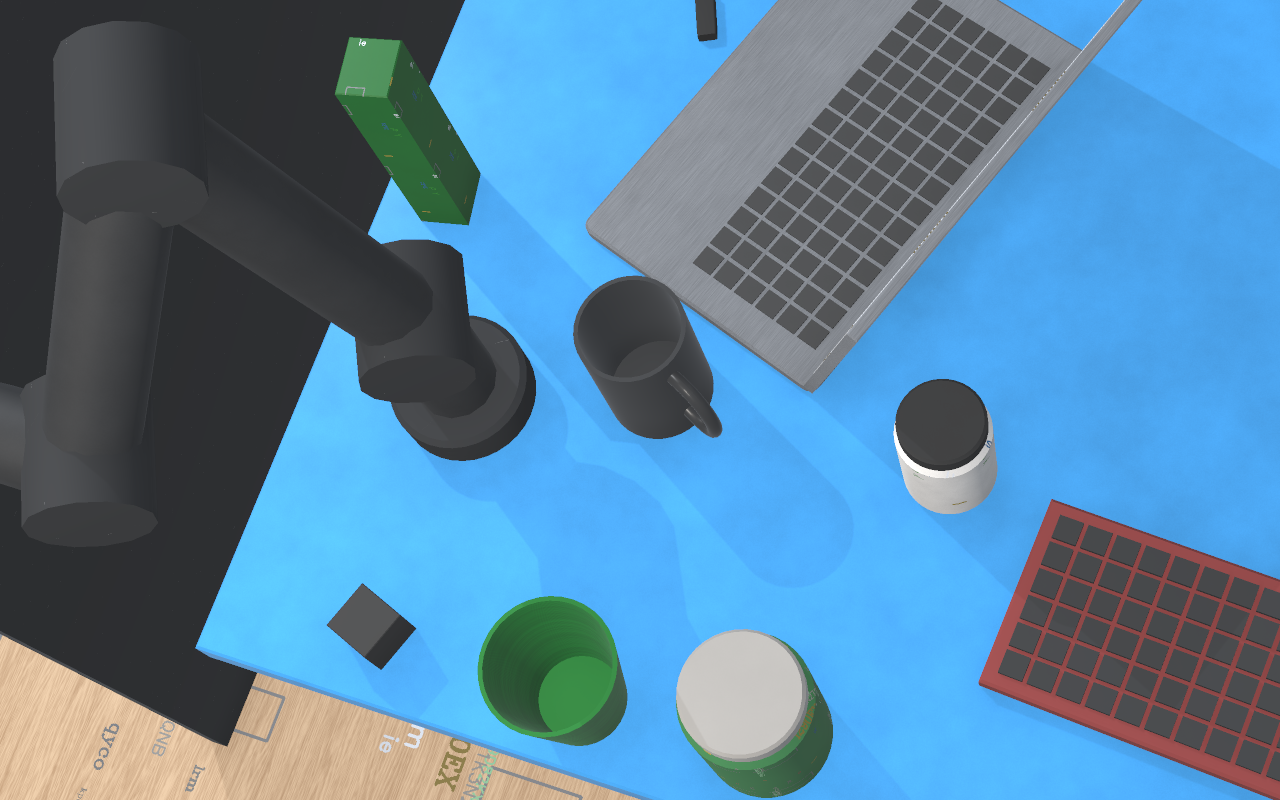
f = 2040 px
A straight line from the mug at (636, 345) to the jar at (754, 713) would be 0.3 m long.
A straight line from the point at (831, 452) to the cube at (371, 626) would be 0.3 m long.
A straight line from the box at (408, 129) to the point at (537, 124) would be 0.2 m long.
